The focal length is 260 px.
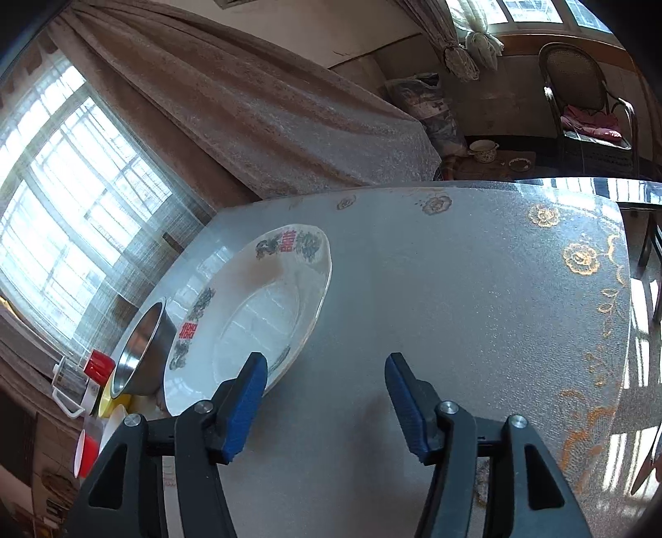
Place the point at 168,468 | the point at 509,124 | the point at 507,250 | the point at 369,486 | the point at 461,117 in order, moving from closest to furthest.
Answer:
the point at 369,486
the point at 507,250
the point at 168,468
the point at 509,124
the point at 461,117

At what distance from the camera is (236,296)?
10.33 inches

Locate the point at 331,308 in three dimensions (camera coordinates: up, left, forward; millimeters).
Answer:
(-15, -5, 191)

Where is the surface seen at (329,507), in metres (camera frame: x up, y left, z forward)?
(-0.112, -0.002, 0.095)

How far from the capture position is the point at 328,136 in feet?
2.950

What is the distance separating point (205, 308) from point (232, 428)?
21.6cm

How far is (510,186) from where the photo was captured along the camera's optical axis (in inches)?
6.27

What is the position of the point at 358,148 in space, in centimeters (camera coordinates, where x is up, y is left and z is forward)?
(59.1, -14.2, 94.6)

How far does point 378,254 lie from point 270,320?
109mm

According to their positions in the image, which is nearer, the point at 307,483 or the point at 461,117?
the point at 307,483

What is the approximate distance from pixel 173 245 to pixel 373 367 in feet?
3.627

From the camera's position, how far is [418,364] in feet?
0.412

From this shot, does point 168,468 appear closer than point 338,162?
Yes

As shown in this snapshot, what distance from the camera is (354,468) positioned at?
0.105 meters

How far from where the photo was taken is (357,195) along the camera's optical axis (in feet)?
0.950

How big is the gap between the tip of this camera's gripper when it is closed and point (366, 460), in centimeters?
5.8

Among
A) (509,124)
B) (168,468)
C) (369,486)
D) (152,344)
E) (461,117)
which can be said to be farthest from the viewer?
(461,117)

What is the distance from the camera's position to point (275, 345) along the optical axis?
19.6 centimetres

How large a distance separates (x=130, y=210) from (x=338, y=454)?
1.170 metres

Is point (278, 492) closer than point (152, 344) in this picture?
Yes

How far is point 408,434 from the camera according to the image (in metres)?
0.074

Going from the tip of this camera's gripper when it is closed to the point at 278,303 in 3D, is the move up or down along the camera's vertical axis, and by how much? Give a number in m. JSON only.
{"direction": "up", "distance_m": 0.023}

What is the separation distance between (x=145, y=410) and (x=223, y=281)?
0.231 meters

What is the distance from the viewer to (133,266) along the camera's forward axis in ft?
2.785

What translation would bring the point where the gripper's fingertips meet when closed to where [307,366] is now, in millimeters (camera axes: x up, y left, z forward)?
(-16, 13, 38)

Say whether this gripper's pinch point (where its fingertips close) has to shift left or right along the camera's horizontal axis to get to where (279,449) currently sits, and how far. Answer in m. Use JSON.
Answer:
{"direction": "left", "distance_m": 0.030}

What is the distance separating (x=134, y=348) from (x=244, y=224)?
31.6 centimetres
